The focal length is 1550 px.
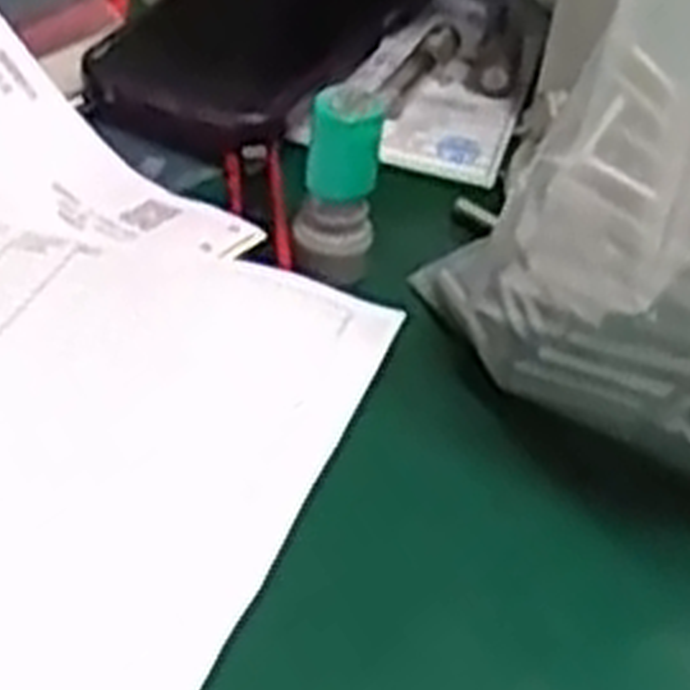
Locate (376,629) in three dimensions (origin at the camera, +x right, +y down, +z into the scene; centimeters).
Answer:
(0.8, 6.9, 37.2)

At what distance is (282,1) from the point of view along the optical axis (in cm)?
60.3

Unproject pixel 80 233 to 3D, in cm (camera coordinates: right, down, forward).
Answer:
(-8.3, -3.5, 48.6)

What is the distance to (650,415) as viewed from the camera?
0.401 meters

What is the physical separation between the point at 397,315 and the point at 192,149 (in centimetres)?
11.7

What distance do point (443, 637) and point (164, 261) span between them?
159 mm

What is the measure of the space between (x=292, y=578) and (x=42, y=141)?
0.206 meters

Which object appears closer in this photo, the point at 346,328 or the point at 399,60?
the point at 346,328

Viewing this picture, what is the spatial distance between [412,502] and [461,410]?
1.71 inches

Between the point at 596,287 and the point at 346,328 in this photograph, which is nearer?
the point at 596,287

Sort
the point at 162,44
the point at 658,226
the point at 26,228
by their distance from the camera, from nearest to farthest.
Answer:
the point at 658,226, the point at 26,228, the point at 162,44

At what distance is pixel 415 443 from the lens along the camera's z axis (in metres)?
0.425

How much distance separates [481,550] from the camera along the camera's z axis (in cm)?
40.1

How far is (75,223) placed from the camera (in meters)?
0.493

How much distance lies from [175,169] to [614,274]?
0.649 ft

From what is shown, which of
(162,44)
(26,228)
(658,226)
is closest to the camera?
(658,226)

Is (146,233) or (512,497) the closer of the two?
(512,497)

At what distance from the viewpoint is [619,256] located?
0.386 m

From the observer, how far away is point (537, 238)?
41.7 centimetres

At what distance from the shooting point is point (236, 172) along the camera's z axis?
521 millimetres

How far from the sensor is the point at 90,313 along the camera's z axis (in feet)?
1.468

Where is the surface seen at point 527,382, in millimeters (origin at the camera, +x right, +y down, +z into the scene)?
(51, 11, 437)

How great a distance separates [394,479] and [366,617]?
50 mm
